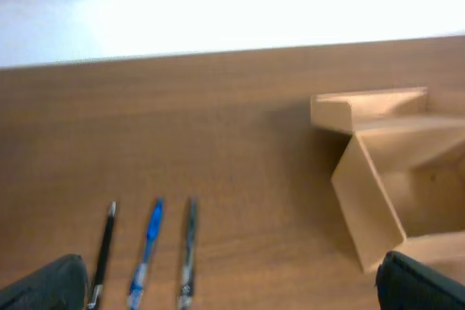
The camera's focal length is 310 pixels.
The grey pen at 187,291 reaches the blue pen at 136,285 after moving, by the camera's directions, 6 cm left, 1 cm up and 0 cm forward.
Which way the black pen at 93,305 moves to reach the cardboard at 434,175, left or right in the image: right.
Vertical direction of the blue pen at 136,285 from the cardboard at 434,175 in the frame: down
